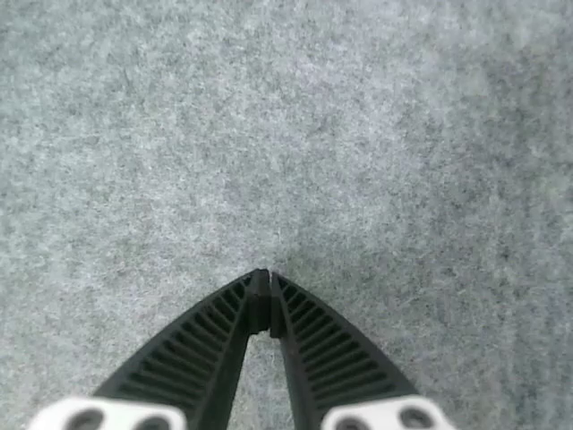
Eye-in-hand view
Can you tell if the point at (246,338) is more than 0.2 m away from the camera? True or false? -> False
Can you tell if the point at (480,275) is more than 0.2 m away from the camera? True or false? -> False
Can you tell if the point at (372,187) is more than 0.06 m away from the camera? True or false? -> True
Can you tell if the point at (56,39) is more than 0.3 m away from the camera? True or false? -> False
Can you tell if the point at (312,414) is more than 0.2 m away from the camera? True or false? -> False
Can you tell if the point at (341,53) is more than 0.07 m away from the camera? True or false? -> True
